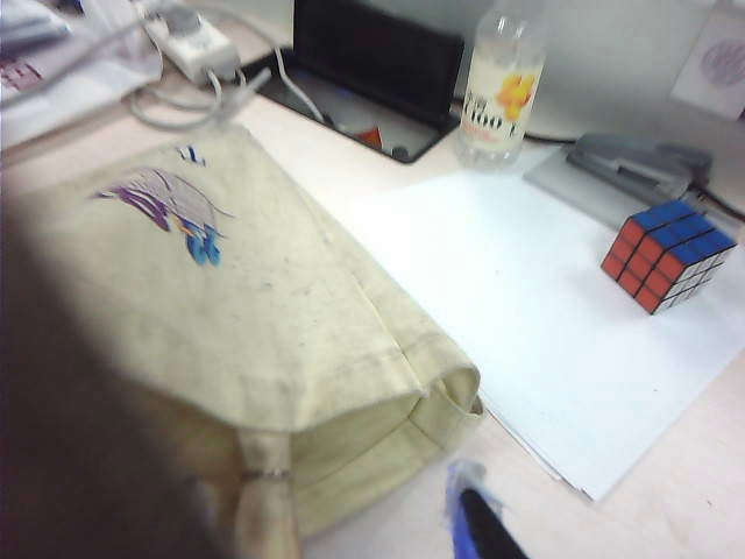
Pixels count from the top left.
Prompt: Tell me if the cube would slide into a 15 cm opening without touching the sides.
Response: Yep

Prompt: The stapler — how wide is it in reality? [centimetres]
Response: 5.2 cm

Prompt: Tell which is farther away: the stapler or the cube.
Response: The stapler

